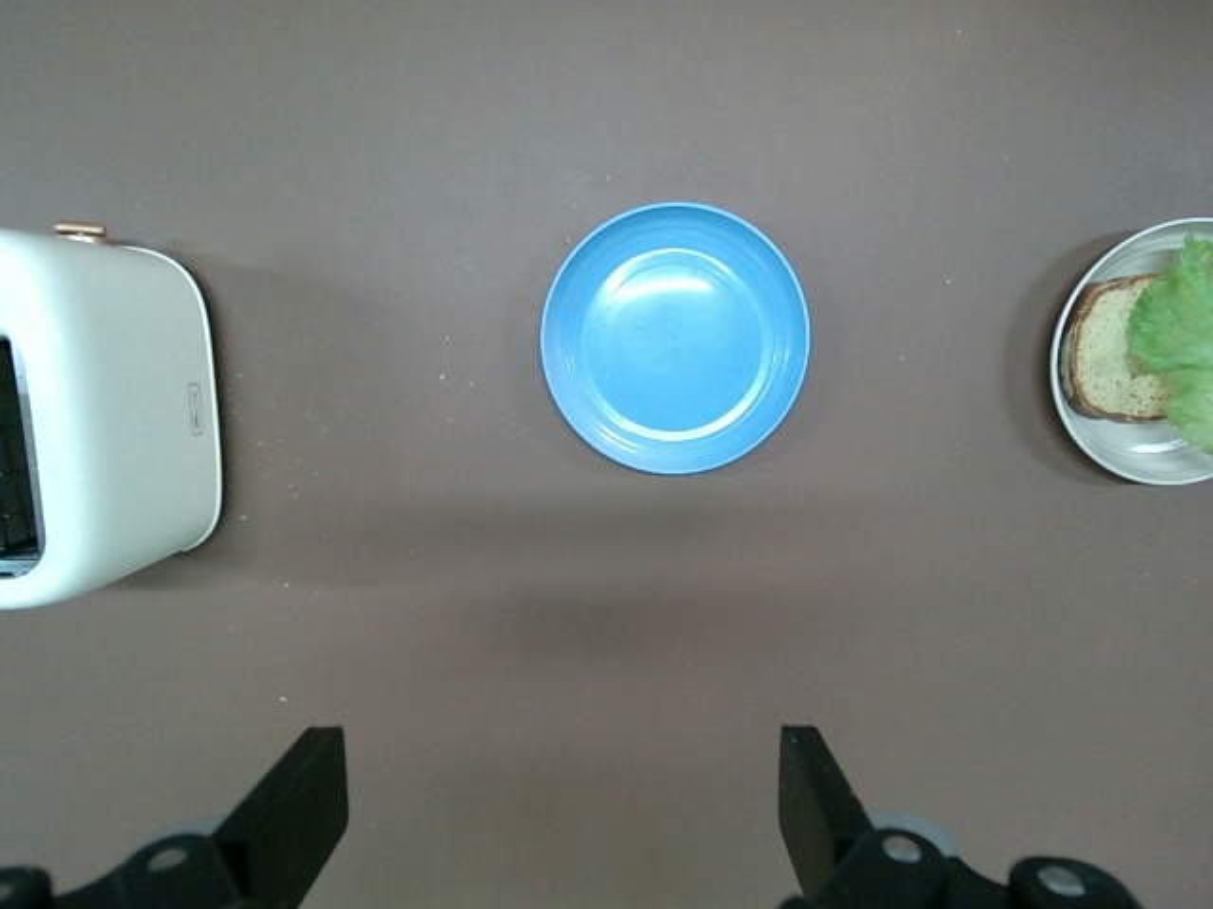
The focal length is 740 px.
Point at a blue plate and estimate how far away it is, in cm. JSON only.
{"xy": [673, 338], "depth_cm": 56.1}
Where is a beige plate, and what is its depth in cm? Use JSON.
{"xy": [1098, 438], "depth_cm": 56.9}
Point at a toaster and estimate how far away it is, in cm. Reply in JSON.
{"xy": [105, 445], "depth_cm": 43.8}
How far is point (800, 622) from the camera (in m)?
0.606
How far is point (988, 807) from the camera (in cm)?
63.4
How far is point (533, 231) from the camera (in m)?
0.555
